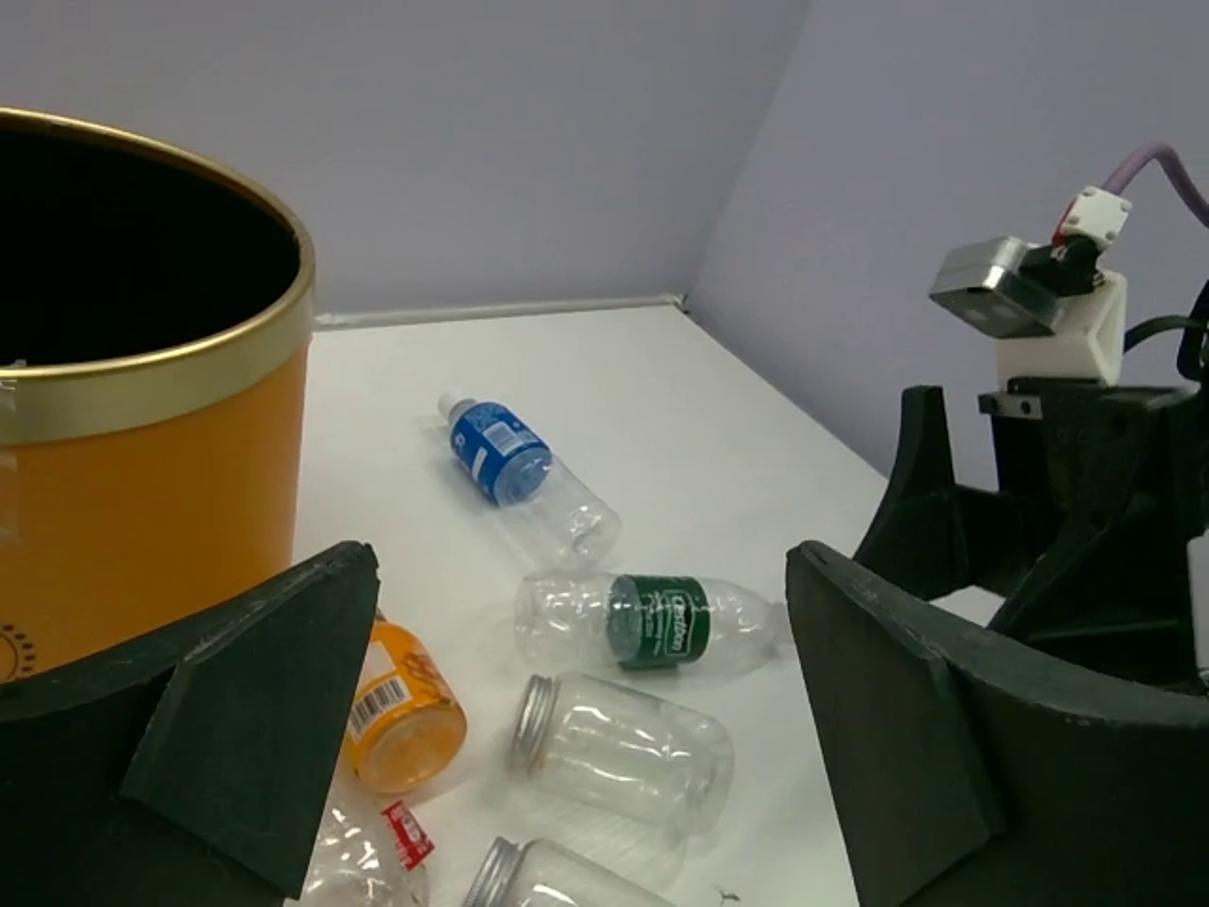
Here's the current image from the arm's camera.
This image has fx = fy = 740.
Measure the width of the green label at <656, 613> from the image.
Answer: 7.1 cm
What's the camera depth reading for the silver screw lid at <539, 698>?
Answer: 42.6 cm
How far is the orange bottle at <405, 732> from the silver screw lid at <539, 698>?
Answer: 7.9 cm
